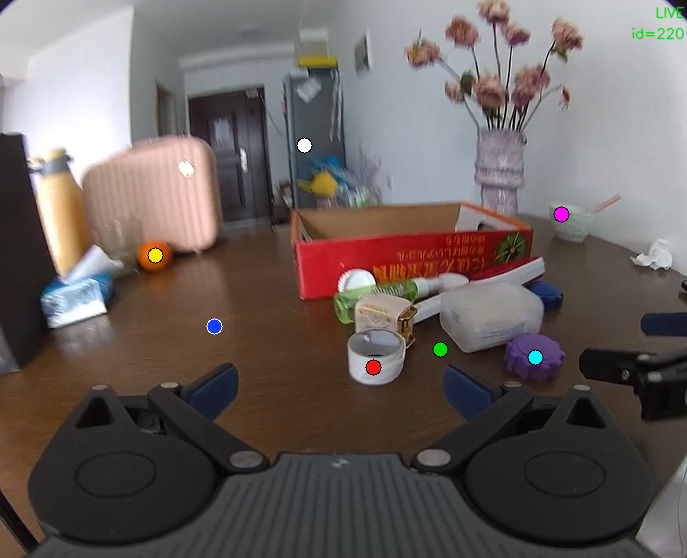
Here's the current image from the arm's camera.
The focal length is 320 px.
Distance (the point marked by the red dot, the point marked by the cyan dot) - 13.0 cm
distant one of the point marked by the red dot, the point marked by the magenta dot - the point marked by the magenta dot
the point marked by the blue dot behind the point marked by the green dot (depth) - 6.0 cm
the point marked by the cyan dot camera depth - 21.6 cm
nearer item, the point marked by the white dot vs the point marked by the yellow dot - the point marked by the yellow dot
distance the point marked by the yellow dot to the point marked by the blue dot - 28.4 cm
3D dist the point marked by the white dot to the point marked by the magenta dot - 279.2 cm
